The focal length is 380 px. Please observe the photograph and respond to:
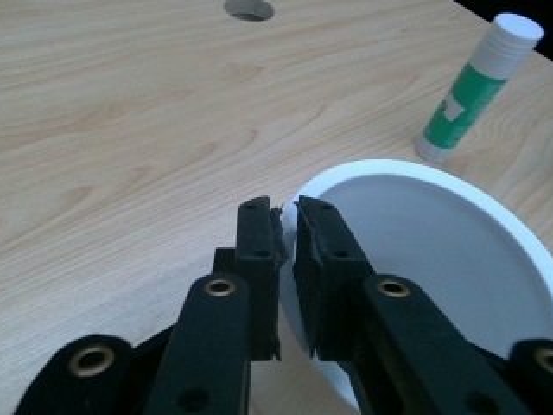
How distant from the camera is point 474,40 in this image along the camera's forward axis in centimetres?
40.7

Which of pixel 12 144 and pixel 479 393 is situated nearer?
pixel 479 393

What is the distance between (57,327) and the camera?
0.165m

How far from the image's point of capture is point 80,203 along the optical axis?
205 millimetres

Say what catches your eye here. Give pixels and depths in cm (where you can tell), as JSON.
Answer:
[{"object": "glue stick", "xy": [477, 83], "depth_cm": 23.0}, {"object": "cup", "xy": [432, 251]}]

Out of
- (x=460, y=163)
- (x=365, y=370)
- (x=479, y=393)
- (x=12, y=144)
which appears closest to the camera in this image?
(x=479, y=393)

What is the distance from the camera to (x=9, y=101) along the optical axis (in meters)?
0.240

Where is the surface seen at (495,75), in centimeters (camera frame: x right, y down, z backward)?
(12.4, -7.6, -22.3)

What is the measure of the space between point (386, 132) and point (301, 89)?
0.075m

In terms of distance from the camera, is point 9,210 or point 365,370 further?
point 9,210

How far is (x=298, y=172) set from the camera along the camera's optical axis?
25.0cm

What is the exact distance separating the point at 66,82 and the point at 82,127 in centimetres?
5.0

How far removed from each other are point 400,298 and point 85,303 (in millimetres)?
159

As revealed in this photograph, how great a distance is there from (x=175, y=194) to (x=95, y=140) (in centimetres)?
6.8

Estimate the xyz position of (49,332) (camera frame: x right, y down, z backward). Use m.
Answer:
(-0.105, 0.058, -0.163)

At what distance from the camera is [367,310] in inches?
2.71

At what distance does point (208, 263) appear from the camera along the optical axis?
19.9cm

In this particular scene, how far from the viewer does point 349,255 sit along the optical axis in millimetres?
77
